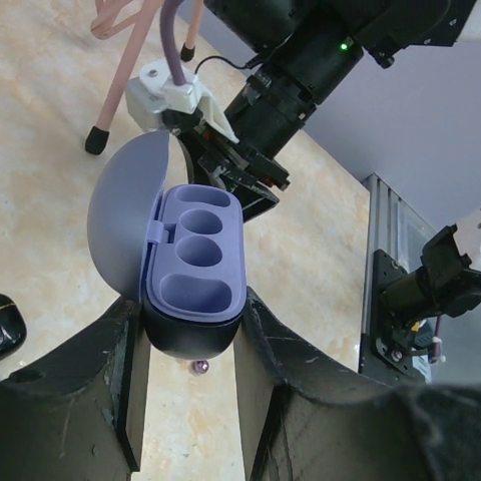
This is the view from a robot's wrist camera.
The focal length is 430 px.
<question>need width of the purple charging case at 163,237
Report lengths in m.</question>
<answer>Approximately 0.060 m</answer>
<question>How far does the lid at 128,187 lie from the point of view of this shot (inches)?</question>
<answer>Approximately 4.8 in</answer>
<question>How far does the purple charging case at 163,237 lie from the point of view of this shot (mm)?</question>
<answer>Approximately 123 mm</answer>
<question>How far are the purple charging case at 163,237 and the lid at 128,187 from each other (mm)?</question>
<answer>Approximately 17 mm</answer>
